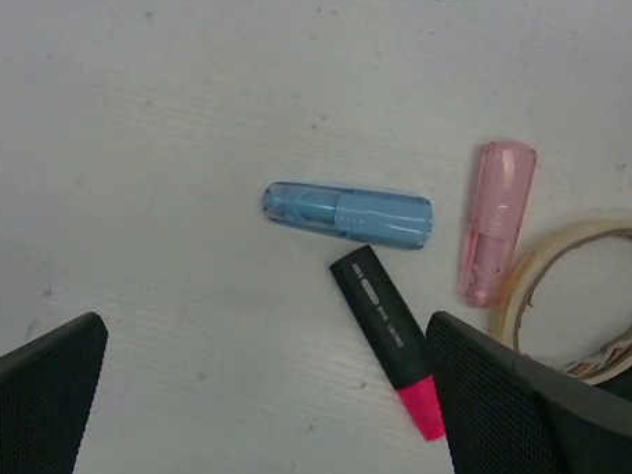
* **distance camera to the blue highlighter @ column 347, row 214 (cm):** 27.0
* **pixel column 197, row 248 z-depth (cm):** 27.9
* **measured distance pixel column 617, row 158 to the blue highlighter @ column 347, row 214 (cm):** 14.6
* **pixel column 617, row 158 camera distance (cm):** 28.9
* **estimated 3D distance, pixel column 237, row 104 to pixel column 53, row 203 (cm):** 10.9
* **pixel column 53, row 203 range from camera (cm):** 27.6
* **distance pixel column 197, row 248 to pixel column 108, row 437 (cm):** 11.4
